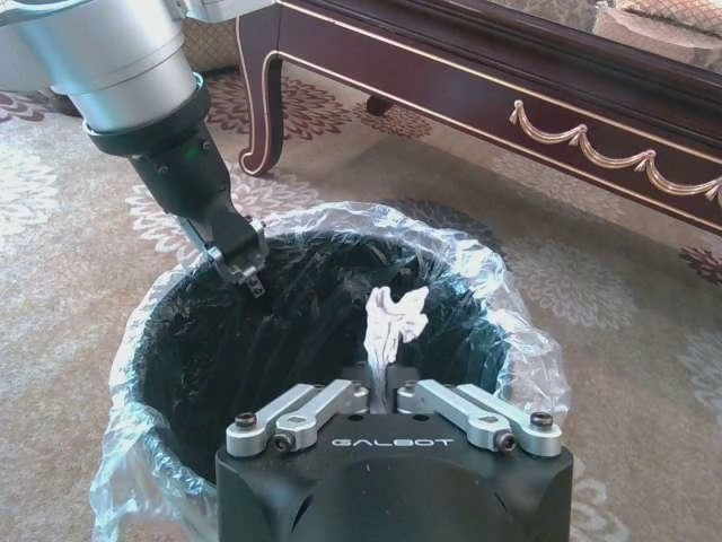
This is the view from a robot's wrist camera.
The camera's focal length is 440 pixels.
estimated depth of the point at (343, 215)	0.348 m
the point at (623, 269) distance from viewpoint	1.177 m
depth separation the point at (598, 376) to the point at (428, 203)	0.376 m
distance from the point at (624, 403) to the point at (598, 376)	0.063 m
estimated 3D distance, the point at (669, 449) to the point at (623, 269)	0.560 m
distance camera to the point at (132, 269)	0.807 m
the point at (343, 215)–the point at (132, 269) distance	0.610 m
